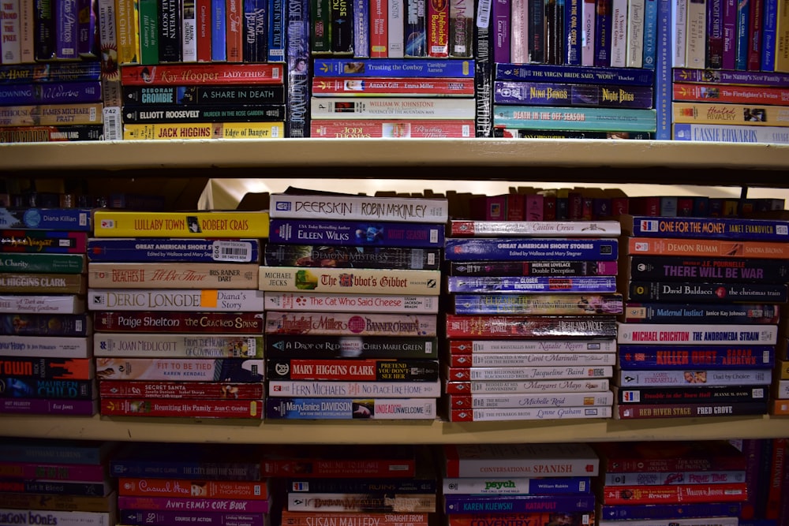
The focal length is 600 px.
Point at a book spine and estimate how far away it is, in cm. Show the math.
Position in the image: (176, 300)
Edge pixels: (89, 300), (263, 301)
Apparent size = √((263 - 89)² + (301 - 300)²) = 174 px
Real size ≈ 17.3 cm
Depth = focal length · real size / apparent size = 600 · 17.3 / 174 = 59.7 cm
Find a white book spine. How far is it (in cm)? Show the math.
Position in the image: (350, 303)
Edge pixels: (263, 300), (437, 304)
Apparent size = √((437 - 263)² + (304 - 300)²) = 174 px
Real size ≈ 17.2 cm
Depth = focal length · real size / apparent size = 600 · 17.2 / 174 = 59.3 cm
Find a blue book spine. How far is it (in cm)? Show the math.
Position in the image: (529, 249)
Edge pixels: (444, 249), (618, 251)
Apparent size = √((618 - 444)² + (251 - 249)²) = 174 px
Real size ≈ 17.3 cm
Depth = focal length · real size / apparent size = 600 · 17.3 / 174 = 59.7 cm
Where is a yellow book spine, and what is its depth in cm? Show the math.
Position in the image: (181, 224)
Edge pixels: (95, 224), (267, 224)
Apparent size = 267 - 95 = 172 px
Real size ≈ 17.0 cm
Depth = focal length · real size / apparent size = 600 · 17.0 / 172 = 59.3 cm
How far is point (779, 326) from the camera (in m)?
0.63
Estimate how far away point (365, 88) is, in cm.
60.7
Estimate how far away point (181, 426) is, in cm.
60.6
